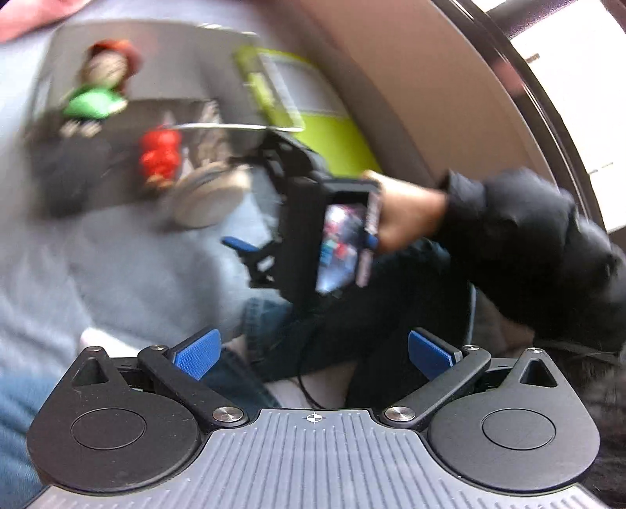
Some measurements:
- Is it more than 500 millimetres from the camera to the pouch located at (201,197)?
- No.
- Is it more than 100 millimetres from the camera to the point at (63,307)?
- Yes.
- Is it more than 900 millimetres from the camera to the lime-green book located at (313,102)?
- No.
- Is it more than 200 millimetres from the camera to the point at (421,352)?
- No.
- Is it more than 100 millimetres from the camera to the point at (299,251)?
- Yes.
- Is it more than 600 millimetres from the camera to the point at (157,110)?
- No.
